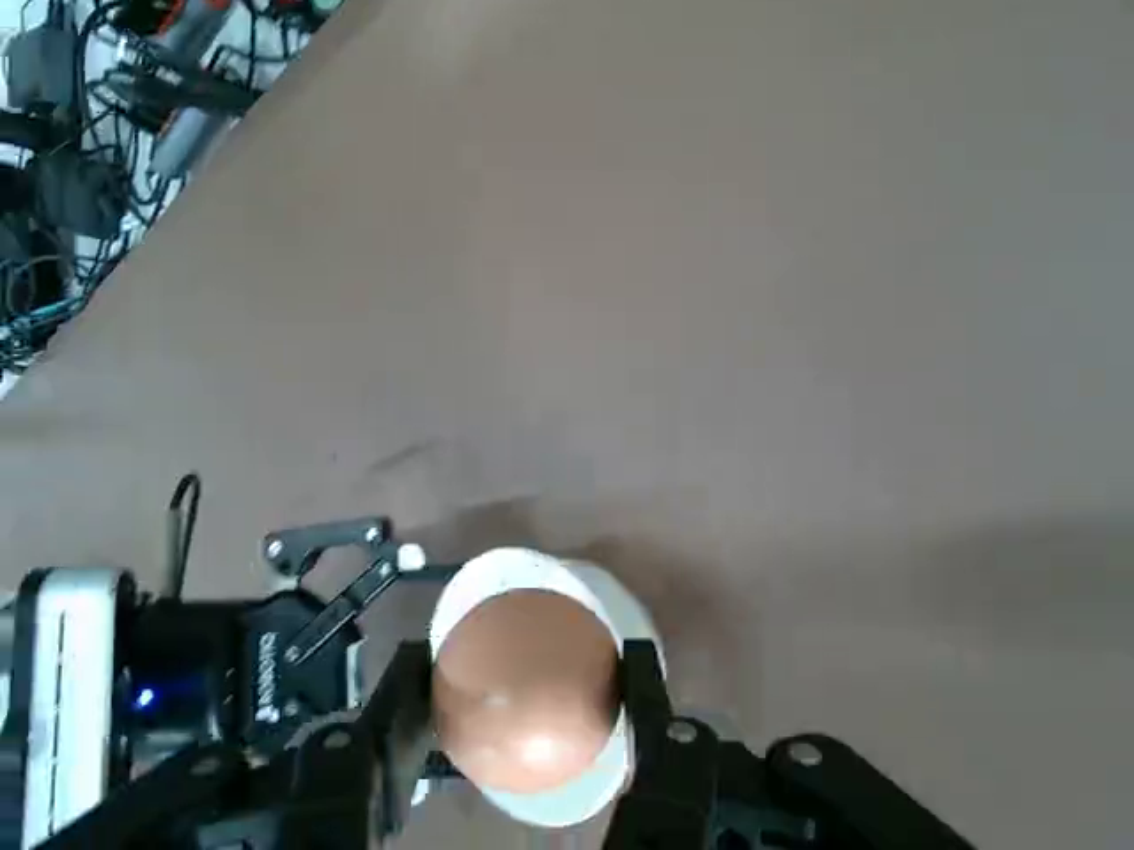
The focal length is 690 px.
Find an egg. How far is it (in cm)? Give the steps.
Position in the image: (525, 672)
Opposite edges: (525, 590), (525, 792)
Span in pixels = 792 − 590 = 202 px
Actual span ≈ 4.2 cm
Depth = focal length × actual span ÷ span in pixels = 690 × 4.2 ÷ 202 = 14.3 cm
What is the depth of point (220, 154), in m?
0.580
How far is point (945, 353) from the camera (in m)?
0.243
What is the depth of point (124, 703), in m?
0.287
